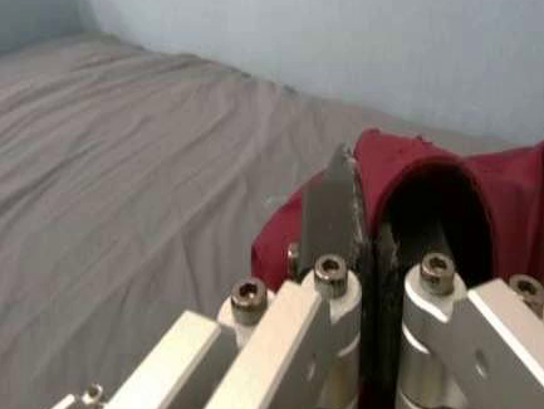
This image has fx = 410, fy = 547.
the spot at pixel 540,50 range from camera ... 470 millimeters.
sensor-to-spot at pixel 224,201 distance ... 501 millimeters.
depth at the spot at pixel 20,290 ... 477 millimeters.
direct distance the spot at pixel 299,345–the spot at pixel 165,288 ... 368 millimeters.
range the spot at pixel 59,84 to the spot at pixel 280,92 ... 476 millimeters.
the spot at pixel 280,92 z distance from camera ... 737 millimeters.
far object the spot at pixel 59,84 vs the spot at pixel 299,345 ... The spot at pixel 59,84.
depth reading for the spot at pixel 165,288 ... 423 millimeters.
